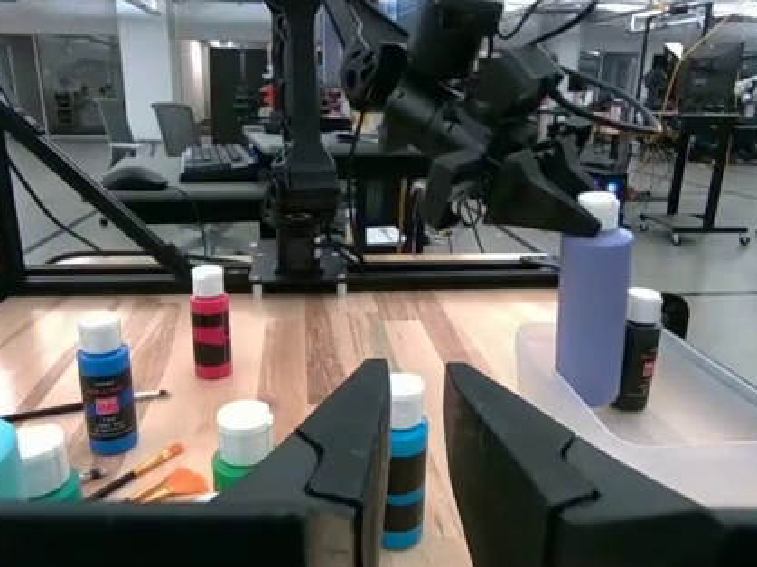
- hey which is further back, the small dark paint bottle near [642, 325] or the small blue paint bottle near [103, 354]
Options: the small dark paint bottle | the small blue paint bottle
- the small dark paint bottle
